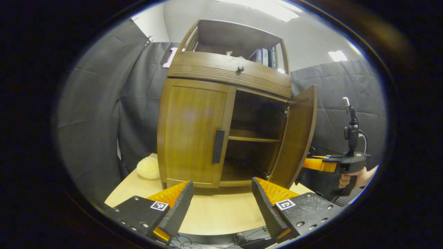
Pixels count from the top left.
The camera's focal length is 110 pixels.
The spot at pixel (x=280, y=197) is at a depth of 7.3 cm.
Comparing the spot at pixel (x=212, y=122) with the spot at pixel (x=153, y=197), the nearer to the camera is the spot at pixel (x=153, y=197).
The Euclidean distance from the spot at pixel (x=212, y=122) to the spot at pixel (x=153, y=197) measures 28.6 cm.
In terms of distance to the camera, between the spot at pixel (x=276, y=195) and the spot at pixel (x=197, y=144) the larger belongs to the spot at pixel (x=197, y=144).
